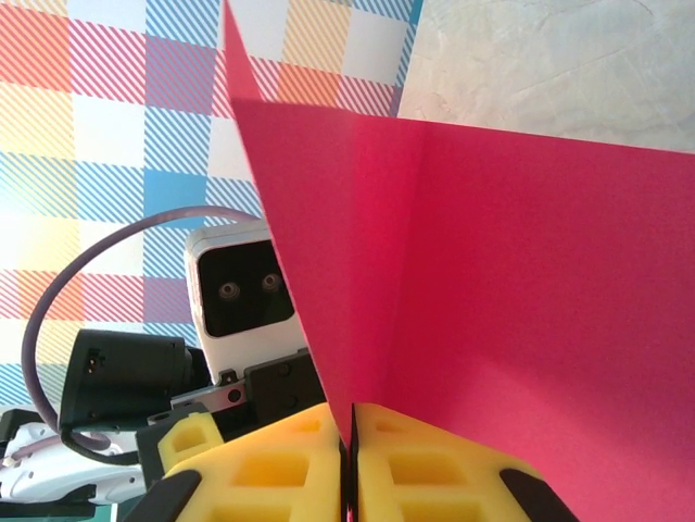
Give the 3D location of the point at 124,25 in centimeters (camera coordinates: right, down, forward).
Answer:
(-27.0, -29.4, 52.4)

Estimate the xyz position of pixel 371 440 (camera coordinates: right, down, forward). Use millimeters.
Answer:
(5, 30, 71)

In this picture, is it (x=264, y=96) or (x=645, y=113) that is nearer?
(x=645, y=113)

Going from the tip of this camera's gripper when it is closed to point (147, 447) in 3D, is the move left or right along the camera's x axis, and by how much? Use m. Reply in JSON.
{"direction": "left", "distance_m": 0.066}

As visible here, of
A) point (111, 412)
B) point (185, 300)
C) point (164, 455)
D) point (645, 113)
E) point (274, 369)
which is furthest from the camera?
point (185, 300)

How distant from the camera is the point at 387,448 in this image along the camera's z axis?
6.9 centimetres

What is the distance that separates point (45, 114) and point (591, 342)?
64.8 centimetres

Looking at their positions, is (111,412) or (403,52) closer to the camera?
(111,412)

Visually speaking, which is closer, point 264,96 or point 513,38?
point 513,38

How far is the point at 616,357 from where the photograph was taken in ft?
0.494

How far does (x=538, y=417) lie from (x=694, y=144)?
17.7 centimetres

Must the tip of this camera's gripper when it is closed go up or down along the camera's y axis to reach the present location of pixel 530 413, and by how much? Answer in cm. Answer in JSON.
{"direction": "down", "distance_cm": 2.2}

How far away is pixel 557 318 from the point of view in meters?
0.154

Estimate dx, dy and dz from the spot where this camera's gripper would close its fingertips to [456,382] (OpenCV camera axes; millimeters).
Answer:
(43, 11, 72)

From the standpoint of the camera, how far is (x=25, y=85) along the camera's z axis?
1.719 ft

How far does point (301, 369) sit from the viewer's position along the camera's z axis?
7.57 inches

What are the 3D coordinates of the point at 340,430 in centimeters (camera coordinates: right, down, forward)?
(0.0, 2.9, 7.4)

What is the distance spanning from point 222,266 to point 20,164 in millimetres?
556

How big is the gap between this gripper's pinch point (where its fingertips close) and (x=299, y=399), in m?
0.105

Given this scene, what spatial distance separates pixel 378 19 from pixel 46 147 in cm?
48.2

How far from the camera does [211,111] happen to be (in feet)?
1.938

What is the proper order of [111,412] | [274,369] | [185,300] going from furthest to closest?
1. [185,300]
2. [111,412]
3. [274,369]

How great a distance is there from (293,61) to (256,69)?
53 millimetres

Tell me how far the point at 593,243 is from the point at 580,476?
8.6cm

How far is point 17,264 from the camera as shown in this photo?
0.607 meters

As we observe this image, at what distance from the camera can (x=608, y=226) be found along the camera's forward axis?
145mm

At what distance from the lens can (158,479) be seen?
130 millimetres
